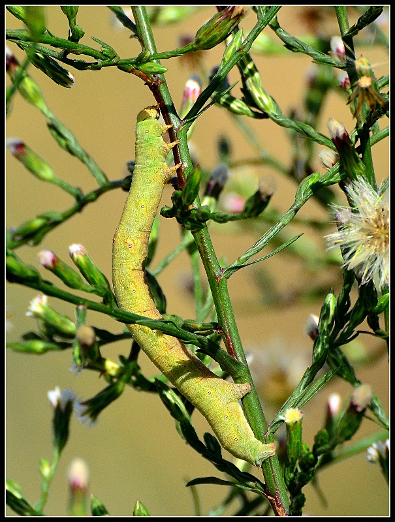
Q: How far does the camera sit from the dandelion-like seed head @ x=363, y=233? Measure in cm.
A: 7.1 centimetres
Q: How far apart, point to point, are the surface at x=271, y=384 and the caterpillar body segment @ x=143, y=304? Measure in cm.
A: 2.8 centimetres
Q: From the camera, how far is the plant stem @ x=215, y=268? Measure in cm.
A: 6.7 centimetres
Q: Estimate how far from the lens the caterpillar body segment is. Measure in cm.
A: 7.4 centimetres
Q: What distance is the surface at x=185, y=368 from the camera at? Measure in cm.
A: 7.3 centimetres
